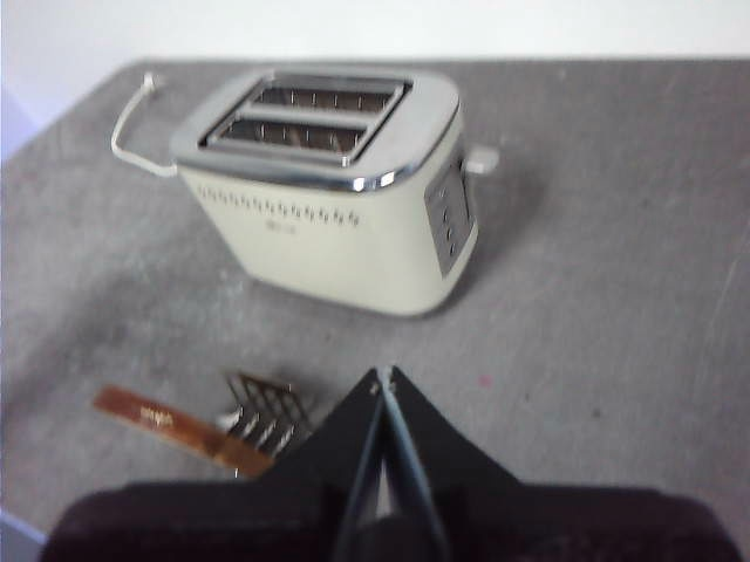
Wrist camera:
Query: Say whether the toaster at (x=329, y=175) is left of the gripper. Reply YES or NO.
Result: YES.
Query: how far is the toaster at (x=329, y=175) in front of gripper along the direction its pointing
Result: About 27.8cm.
